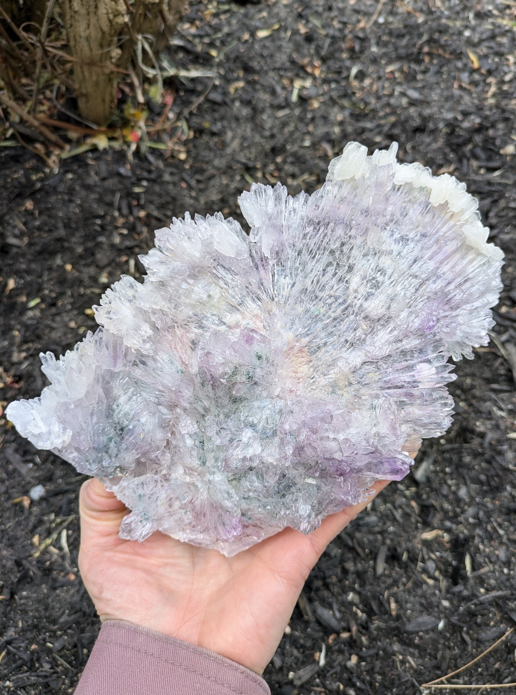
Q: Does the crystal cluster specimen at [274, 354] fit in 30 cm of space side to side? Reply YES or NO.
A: YES.
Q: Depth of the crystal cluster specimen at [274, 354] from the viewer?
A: 38.6 cm.
